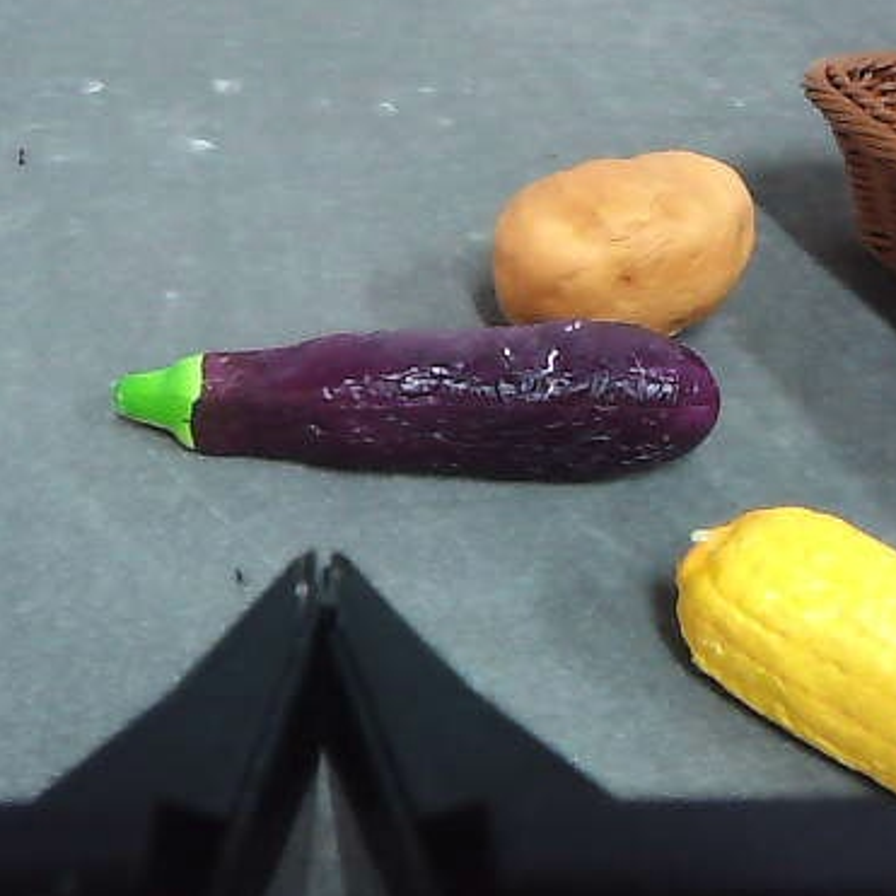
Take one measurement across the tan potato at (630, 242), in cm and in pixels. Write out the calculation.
Actual size ≈ 8.7 cm
Endpoints: (493, 242), (757, 242)
Apparent size = 757 - 493 = 264 px
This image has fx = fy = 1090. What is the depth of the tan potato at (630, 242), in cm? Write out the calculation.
Distance = focal length * actual size / apparent size = 1090 * 8.7 / 264 = 35.9 cm
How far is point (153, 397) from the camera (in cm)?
31.1
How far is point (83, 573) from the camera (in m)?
0.275
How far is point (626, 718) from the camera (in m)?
0.248
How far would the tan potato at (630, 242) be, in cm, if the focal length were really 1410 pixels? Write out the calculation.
Distance = focal length * actual size / apparent size = 1410 * 8.7 / 264 = 46.5 cm
